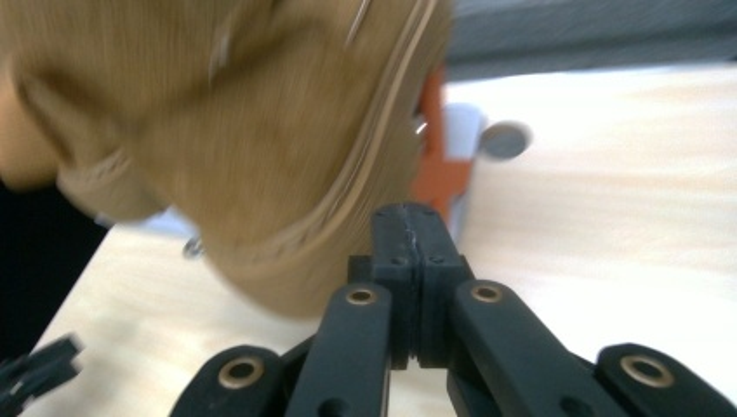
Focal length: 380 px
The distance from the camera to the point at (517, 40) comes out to 121.2 cm.
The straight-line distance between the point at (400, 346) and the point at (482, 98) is 39.0 cm.
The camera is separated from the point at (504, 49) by 123.2 cm.
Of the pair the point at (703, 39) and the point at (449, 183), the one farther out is the point at (703, 39).
